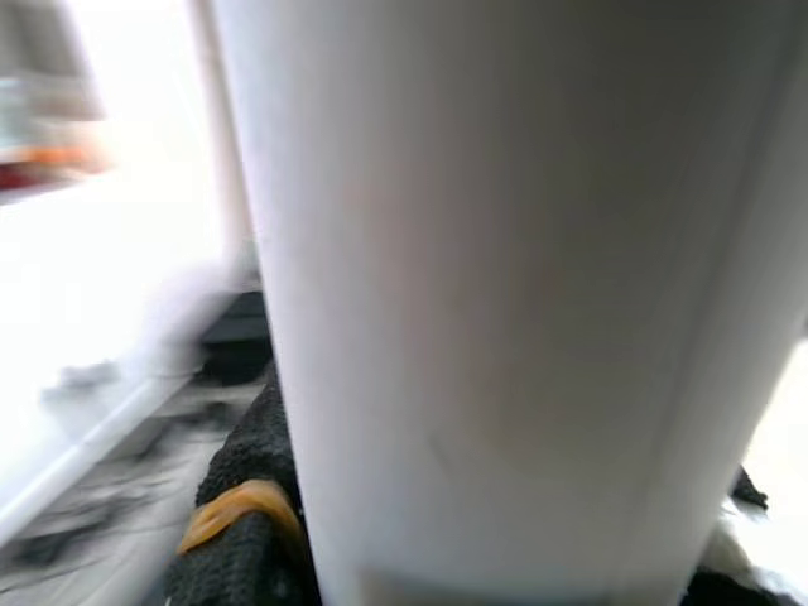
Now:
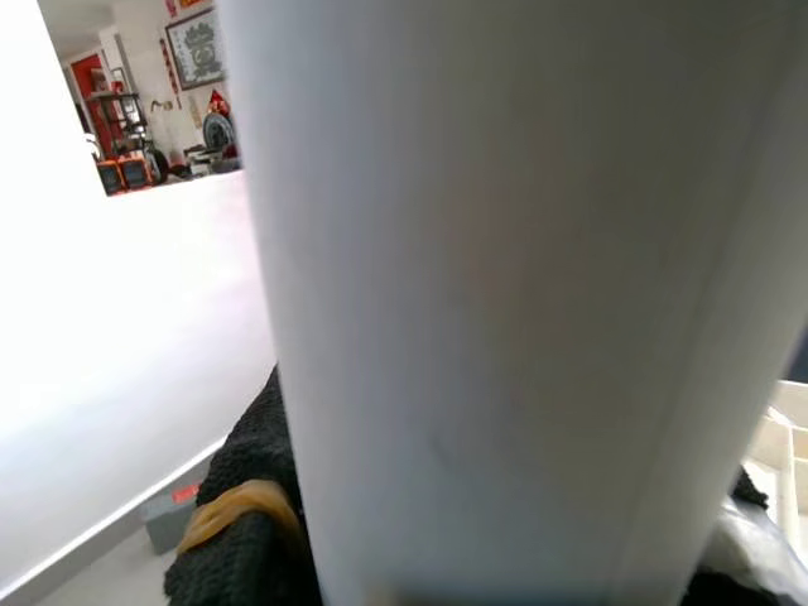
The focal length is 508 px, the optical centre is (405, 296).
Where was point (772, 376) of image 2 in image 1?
on the gripper
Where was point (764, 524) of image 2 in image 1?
on the gripper
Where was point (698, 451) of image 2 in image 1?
on the gripper
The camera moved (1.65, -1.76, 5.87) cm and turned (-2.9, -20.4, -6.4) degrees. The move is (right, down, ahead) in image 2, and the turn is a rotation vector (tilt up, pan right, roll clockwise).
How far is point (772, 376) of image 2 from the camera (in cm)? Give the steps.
Match in image 1: it moves with the camera, so can't triangulate
Depth by eye: about 5.6 cm
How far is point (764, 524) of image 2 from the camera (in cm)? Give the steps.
Match in image 1: it moves with the camera, so can't triangulate
Depth by eye: about 6.5 cm
